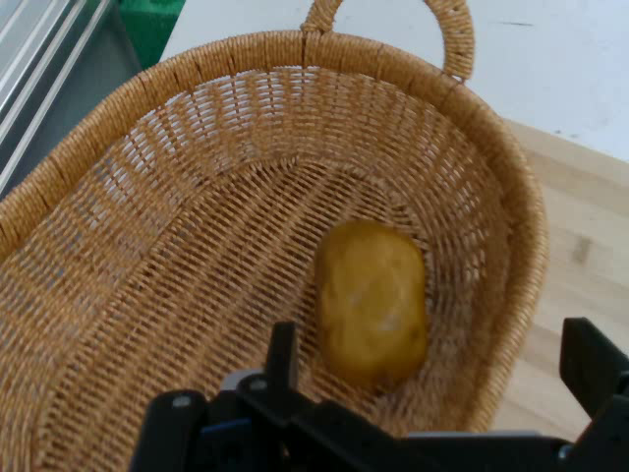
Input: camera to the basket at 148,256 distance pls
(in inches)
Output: About 14.6 inches.
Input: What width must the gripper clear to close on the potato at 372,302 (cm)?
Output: Roughly 5.5 centimeters.
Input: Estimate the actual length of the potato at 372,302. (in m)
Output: About 0.094 meters.
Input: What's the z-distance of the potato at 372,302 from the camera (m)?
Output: About 0.289 meters from the camera.
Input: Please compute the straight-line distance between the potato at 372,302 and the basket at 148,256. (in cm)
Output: Best guess: 15.6 centimeters.
